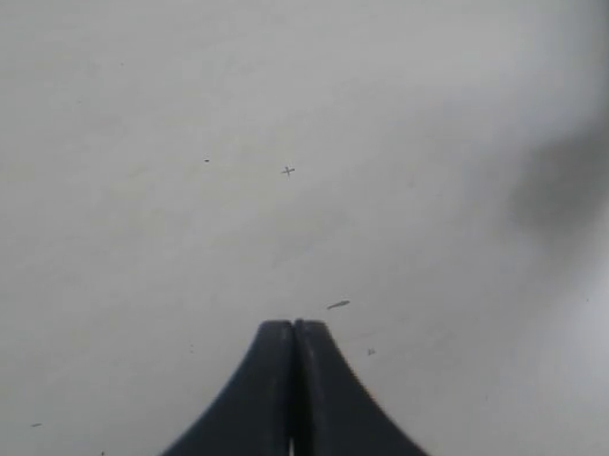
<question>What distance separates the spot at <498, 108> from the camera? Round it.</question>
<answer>0.45 m.</answer>
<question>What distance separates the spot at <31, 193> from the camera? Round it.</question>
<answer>0.36 m.</answer>
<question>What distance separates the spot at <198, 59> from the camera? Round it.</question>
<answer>0.45 m.</answer>
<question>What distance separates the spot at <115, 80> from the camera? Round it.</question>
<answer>0.43 m.</answer>
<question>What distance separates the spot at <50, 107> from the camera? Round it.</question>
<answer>0.40 m.</answer>
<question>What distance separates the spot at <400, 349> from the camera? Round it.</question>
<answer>0.32 m.</answer>
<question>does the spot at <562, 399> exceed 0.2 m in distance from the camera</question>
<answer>Yes.</answer>
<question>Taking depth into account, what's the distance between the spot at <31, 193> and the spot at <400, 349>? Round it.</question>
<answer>0.24 m.</answer>
